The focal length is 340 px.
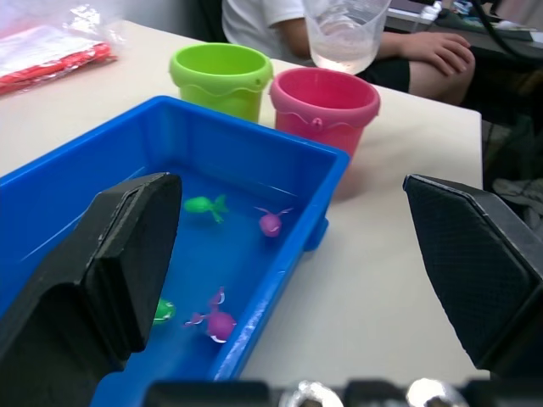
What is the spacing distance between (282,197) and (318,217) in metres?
0.096

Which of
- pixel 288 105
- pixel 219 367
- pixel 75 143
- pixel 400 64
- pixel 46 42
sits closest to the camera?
pixel 219 367

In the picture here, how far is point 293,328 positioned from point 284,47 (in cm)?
81.4

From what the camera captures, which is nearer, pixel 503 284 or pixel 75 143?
pixel 503 284

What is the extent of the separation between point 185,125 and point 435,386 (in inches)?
12.01

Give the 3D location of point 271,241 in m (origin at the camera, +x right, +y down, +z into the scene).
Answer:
(0.000, 0.033, 0.286)

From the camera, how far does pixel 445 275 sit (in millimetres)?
77

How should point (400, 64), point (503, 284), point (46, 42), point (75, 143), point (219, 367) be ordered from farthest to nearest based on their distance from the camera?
1. point (400, 64)
2. point (46, 42)
3. point (75, 143)
4. point (219, 367)
5. point (503, 284)

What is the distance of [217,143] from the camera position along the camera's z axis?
32.0 centimetres

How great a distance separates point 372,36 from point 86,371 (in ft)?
1.317

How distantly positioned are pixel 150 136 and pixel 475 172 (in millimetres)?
389

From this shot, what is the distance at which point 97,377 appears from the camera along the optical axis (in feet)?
0.207

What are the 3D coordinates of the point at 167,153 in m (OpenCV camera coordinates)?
(-0.101, -0.048, 0.328)

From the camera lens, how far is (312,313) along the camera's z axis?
24.7 centimetres

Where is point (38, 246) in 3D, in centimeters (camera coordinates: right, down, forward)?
(-16.5, 3.2, 23.4)

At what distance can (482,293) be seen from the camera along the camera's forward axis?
65mm

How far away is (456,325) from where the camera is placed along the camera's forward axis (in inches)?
2.89

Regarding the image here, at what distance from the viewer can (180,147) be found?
32.9cm

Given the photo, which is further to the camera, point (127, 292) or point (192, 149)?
point (192, 149)

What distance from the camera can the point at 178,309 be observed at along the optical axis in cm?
22.5

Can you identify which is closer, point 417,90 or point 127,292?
point 127,292

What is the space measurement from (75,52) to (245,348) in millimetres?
563

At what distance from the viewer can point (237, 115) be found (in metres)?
0.357
